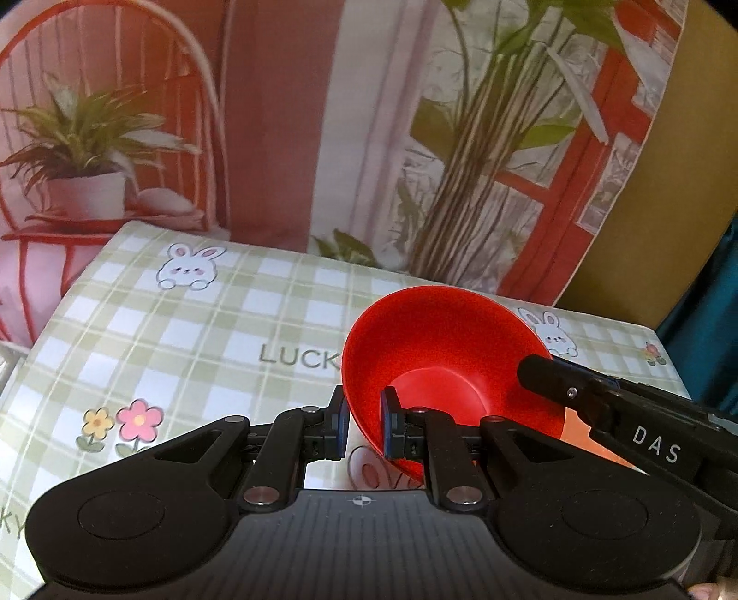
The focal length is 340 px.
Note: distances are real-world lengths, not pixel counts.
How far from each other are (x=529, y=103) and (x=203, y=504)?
1.279 ft

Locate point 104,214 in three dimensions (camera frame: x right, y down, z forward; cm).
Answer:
(-36.6, -13.1, 38.0)

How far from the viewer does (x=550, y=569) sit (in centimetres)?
3.4

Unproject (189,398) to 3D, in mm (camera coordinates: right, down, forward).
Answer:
(-132, 71, 237)

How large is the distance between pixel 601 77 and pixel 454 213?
10.01 inches

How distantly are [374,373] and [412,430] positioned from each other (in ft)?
0.252

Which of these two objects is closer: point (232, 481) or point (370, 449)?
point (232, 481)

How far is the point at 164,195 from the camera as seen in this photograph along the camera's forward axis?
37.9cm

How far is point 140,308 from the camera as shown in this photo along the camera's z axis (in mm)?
288

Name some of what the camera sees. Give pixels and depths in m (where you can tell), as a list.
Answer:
- red bowl [443, 365]: 0.199 m
- tablecloth [185, 333]: 0.282 m
- mustard-yellow wall [655, 222]
- printed backdrop [286, 120]: 0.313 m

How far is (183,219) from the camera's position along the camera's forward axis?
1.354 feet

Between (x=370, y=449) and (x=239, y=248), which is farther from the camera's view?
(x=239, y=248)

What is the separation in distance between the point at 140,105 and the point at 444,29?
0.324 m

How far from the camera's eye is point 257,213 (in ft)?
1.348

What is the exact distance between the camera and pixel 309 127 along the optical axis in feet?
1.053

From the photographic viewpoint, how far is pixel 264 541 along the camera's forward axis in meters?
0.045

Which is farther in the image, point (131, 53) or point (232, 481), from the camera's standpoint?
point (131, 53)

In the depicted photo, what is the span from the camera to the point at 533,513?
0.159 ft
